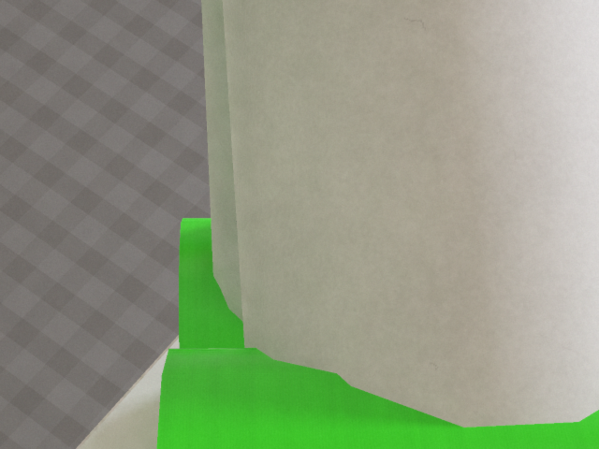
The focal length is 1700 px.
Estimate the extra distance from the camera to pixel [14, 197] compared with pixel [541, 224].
~1787 mm
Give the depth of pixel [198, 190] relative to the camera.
~2011 mm
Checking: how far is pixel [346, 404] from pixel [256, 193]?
~37 mm
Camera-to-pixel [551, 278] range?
~212 mm
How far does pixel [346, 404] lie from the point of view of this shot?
~210 mm
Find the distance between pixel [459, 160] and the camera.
~216 mm
